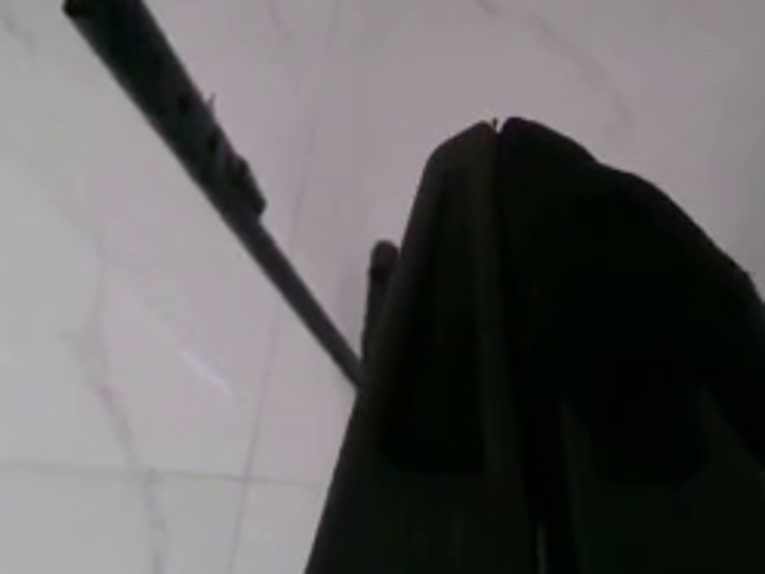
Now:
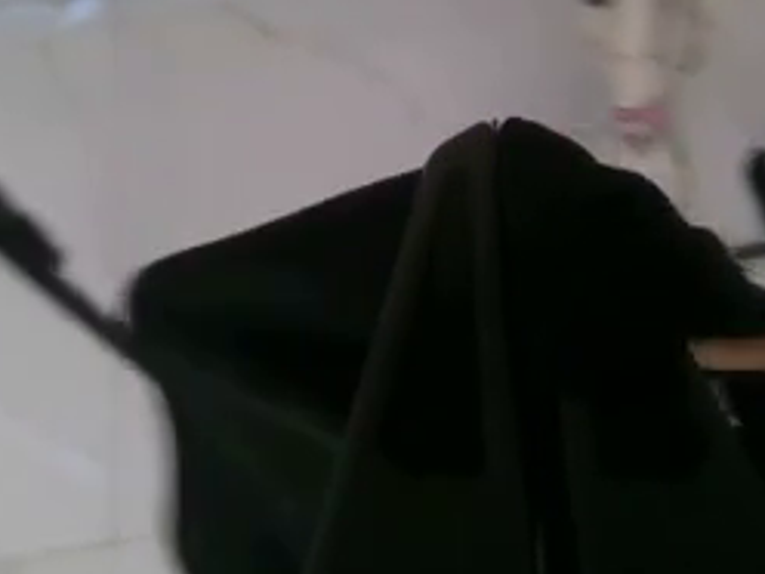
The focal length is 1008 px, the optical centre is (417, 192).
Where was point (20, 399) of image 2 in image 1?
[186, 321]
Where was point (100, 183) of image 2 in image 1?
[297, 127]
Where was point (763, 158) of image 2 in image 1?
out of view
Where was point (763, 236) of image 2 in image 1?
out of view
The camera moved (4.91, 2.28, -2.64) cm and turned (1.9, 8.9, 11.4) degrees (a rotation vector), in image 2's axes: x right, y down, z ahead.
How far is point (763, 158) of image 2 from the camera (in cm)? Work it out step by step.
Match in image 1: out of view, so can't triangulate
Depth by eye ≈ 127.8 cm
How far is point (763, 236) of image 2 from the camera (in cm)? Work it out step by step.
Match in image 1: out of view, so can't triangulate
Depth by eye ≈ 125.8 cm
